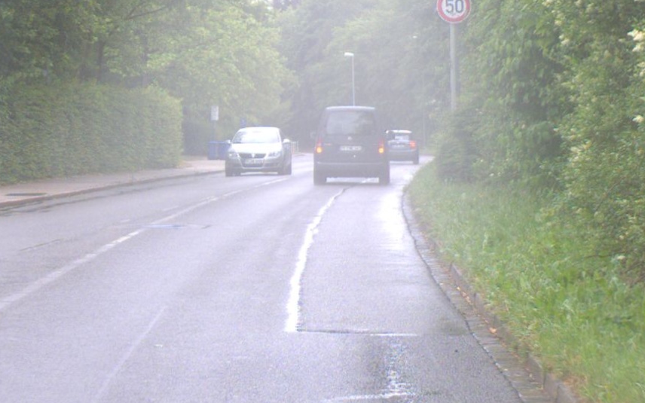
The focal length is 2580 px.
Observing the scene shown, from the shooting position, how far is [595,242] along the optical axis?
67.2ft

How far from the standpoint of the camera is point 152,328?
17.8m

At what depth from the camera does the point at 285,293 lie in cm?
2091

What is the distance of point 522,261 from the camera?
68.8 feet

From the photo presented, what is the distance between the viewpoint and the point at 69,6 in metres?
59.5

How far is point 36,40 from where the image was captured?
191ft

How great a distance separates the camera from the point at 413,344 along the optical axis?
17010mm

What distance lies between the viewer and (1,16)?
54415 millimetres

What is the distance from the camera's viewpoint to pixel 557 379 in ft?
46.8
